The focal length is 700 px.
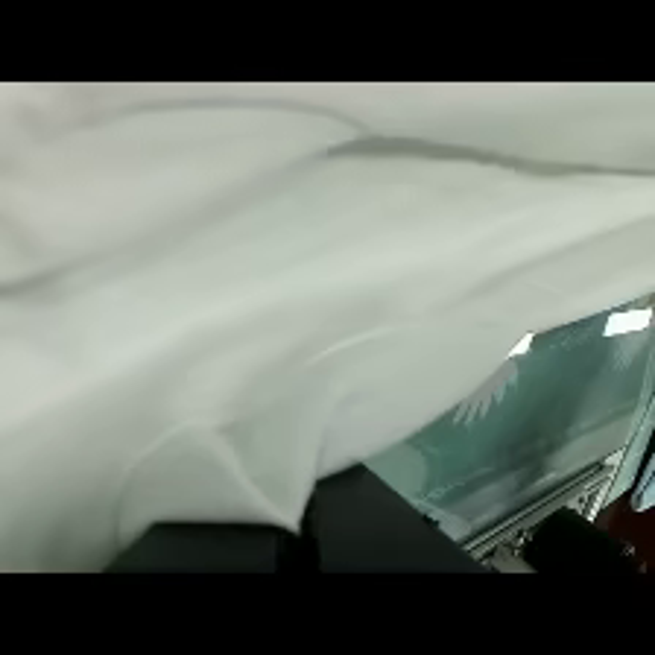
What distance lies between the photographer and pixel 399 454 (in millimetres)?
433

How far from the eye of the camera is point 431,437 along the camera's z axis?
18.05 inches

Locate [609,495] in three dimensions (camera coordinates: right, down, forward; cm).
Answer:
(40.4, 20.8, 93.1)

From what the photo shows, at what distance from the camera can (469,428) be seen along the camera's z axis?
0.496 m

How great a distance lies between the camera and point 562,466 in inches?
27.85

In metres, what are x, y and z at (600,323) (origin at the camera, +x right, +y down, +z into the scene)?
(0.256, -0.014, 0.607)

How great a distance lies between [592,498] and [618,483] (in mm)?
120

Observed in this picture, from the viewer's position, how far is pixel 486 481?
56.6cm

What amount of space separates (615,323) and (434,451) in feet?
0.889

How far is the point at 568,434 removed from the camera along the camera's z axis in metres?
0.677

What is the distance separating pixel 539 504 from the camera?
69.8 centimetres

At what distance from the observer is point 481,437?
1.703ft

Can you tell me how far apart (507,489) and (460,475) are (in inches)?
4.46

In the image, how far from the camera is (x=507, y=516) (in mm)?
637

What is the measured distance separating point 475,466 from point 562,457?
20.5 cm

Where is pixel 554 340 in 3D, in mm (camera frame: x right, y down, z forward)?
(193, 1, 546)

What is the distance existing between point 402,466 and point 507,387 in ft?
0.404

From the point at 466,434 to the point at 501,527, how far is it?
181 millimetres
